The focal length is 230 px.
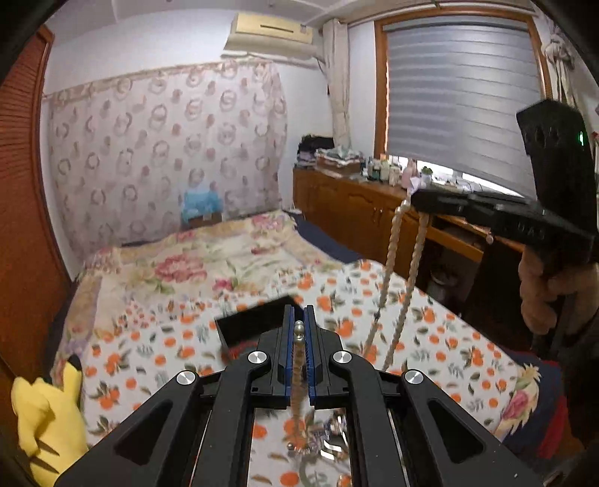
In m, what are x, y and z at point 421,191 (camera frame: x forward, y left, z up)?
(0.152, -0.092, 0.048)

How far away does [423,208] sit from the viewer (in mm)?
153

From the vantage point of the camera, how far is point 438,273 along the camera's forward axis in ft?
4.88

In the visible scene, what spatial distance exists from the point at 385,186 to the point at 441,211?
1.67m

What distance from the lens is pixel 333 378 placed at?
0.07 m

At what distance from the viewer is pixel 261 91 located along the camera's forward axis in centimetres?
174.3

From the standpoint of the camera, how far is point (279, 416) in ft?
0.79

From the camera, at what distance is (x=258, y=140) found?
1.96 meters

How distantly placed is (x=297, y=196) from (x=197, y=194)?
103.6cm

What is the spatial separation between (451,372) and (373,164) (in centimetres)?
190.4

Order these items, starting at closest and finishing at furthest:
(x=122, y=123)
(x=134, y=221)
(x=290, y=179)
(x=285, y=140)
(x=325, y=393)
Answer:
(x=325, y=393)
(x=122, y=123)
(x=134, y=221)
(x=285, y=140)
(x=290, y=179)

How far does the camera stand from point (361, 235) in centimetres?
173.8

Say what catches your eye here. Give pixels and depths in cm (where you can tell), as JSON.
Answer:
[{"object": "yellow plush toy", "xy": [45, 412]}, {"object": "orange-patterned bedspread", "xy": [149, 355], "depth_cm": 29.4}, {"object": "pale bead necklace", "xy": [298, 359]}, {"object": "black box", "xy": [251, 324], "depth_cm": 34.7}, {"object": "wooden cabinet", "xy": [356, 202], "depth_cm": 170.3}]

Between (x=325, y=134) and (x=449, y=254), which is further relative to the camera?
(x=325, y=134)

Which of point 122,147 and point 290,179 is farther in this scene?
point 290,179

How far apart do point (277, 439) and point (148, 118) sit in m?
2.15

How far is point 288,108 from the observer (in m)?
1.97

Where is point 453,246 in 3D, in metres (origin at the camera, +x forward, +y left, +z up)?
(1.113, -0.888, 0.050)
